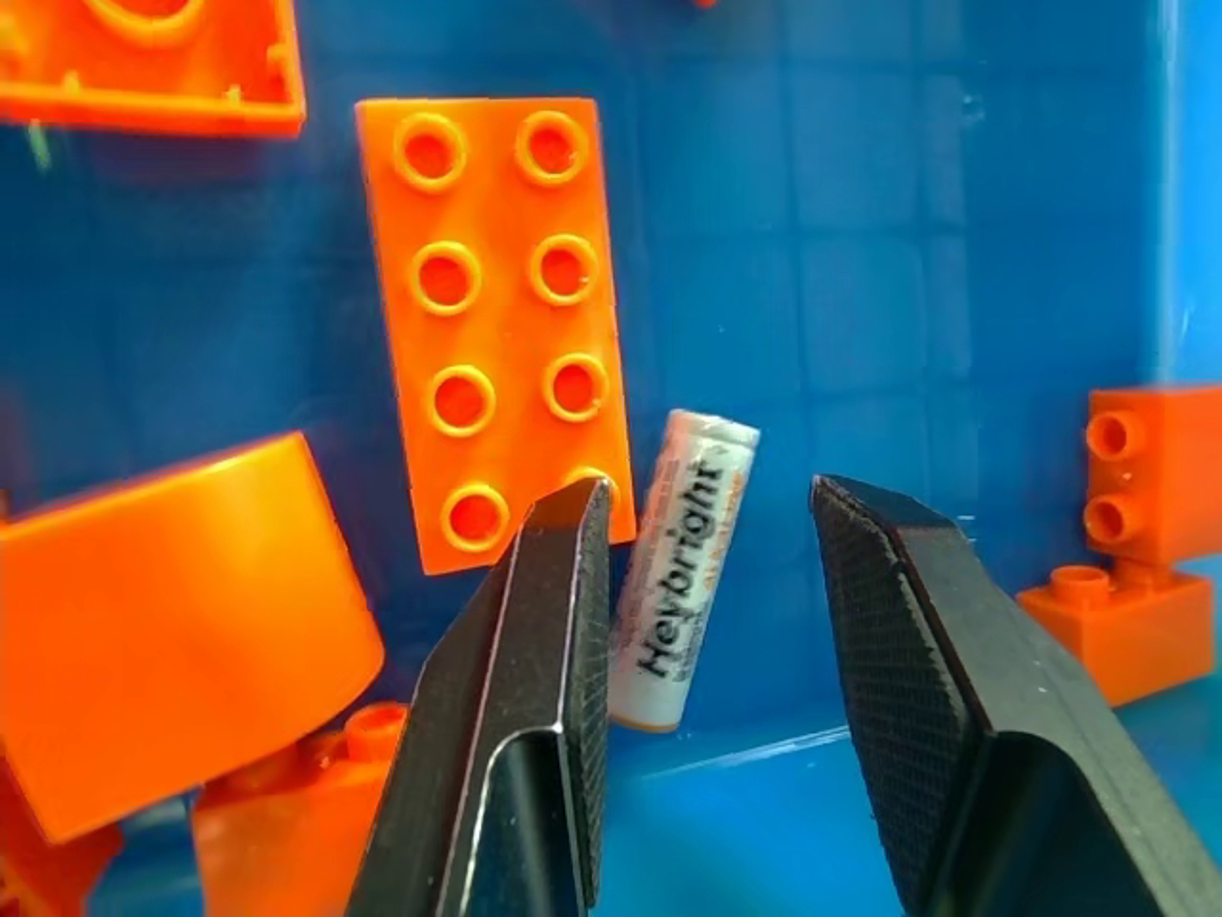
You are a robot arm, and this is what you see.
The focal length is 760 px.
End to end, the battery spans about 2.0 inches.
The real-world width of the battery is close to 0.5 inches.
